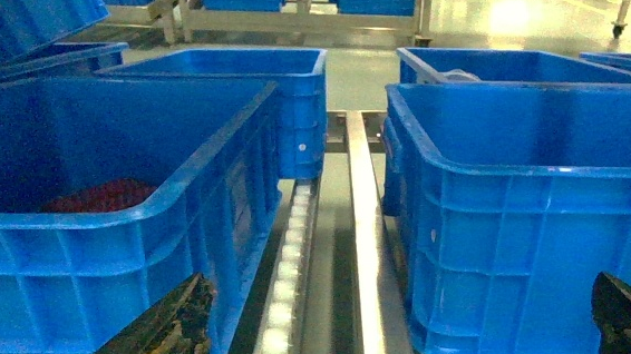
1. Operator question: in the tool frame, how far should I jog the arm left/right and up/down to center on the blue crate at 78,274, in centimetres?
left 14.7 cm, down 7.4 cm
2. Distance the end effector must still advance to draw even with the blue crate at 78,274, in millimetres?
92 mm
